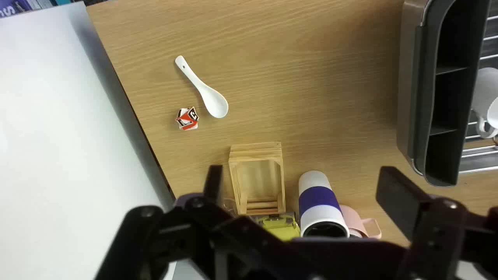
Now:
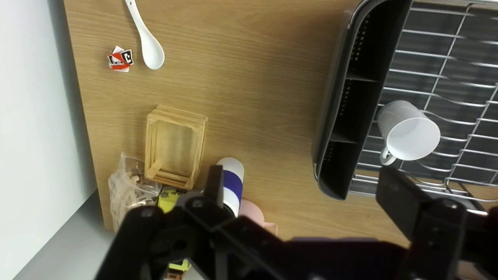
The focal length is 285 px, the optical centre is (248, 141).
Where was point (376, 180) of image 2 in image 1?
[474, 152]
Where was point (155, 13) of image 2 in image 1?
[208, 66]
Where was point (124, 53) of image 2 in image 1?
[190, 112]
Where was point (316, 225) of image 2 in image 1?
hidden
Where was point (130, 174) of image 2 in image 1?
hidden
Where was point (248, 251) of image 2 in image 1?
on the gripper
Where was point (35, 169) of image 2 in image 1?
hidden
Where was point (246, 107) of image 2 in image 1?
[315, 121]
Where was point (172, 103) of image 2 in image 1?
[243, 140]
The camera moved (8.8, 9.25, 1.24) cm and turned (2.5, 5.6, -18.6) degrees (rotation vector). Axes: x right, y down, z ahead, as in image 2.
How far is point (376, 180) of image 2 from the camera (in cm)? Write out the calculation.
Same point in image 1: (474, 152)
Lens distortion: small
Without the rotation = (474, 152) rotated by (-2.5, -5.6, 18.6) degrees = (418, 226)
Shift in y = 226 − 180 = 46 px
Pixels from centre = 226 − 141 = 85 px
Depth = (focal length × move down − pixels from centre × move ahead) ÷ shift = (285 × 9.25 − 85 × 1.24) ÷ 46 = (2636.25 − 105.4) ÷ 46 = 2530.85 ÷ 46 = 55.0 cm
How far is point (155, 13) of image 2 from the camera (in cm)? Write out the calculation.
Same point in image 1: (208, 66)
Lens distortion: small
Without the rotation = (208, 66) rotated by (-2.5, -5.6, 18.6) degrees = (205, 65)
Shift in y = 65 − 13 = 52 px
Pixels from centre = 65 − 141 = -76 px
Depth = (focal length × move down − pixels from centre × move ahead) ÷ shift = (285 × 9.25 − (-76) × 1.24) ÷ 52 = (2636.25 − (-94.24)) ÷ 52 = 2730.49 ÷ 52 = 52.5 cm
